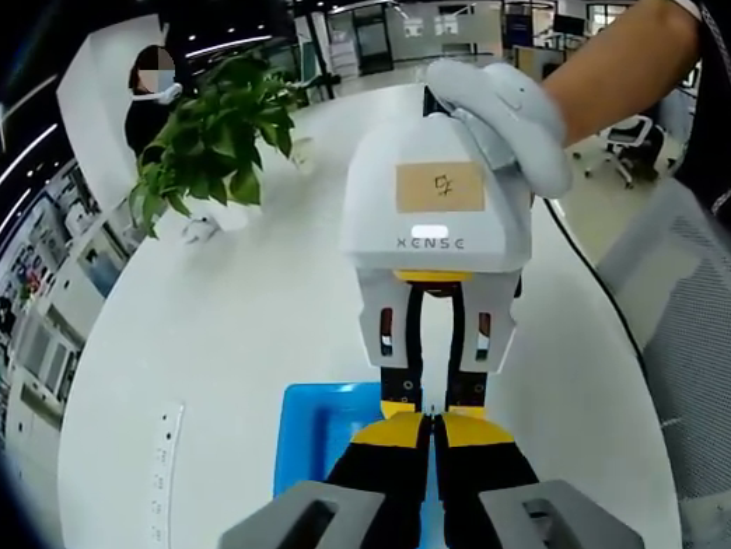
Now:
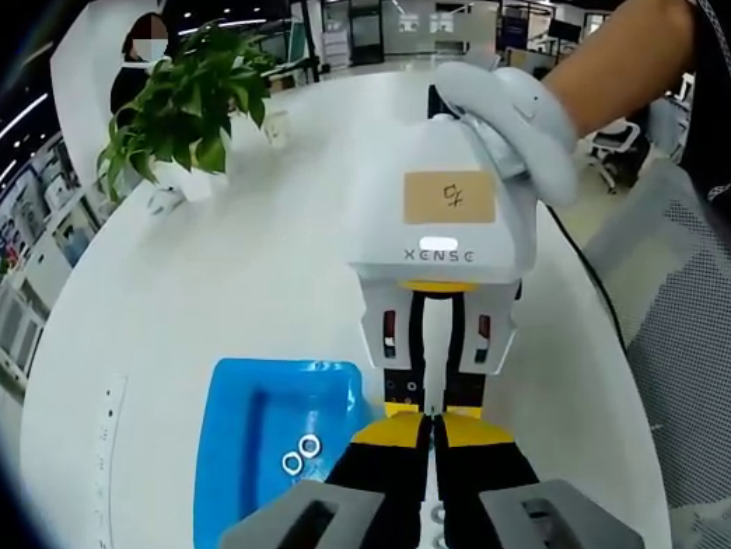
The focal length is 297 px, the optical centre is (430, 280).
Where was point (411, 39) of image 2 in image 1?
[417, 44]
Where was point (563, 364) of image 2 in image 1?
[584, 371]
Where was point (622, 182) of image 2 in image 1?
[639, 176]
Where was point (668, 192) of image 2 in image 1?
[674, 209]
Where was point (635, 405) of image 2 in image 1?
[647, 404]
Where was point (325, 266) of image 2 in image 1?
hidden
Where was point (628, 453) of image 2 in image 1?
[640, 446]
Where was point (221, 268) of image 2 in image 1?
[269, 298]
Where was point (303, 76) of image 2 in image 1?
[317, 93]
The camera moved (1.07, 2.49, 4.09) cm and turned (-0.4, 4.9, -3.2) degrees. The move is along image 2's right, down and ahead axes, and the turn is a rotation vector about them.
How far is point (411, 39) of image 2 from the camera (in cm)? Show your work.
Match in image 1: (417, 44)
Lens distortion: too large to triangulate
Depth by eye: about 409.3 cm
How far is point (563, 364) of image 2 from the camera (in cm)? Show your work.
Match in image 1: (584, 371)
Lens distortion: too large to triangulate
Depth by eye: about 23.8 cm
